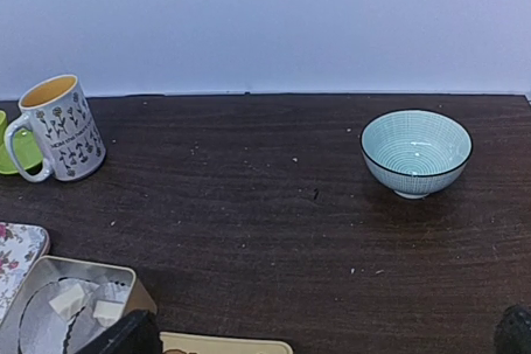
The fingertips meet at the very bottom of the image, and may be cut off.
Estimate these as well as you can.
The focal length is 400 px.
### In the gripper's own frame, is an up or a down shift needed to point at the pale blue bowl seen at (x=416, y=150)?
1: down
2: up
1

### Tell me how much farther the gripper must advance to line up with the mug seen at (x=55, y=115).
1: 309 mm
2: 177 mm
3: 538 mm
1

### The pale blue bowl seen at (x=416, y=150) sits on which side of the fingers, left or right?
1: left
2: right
2

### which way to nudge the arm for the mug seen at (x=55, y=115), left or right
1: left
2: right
1

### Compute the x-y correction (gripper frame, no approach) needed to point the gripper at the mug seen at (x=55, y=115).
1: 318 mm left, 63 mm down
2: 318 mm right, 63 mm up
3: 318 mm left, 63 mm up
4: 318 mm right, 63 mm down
1

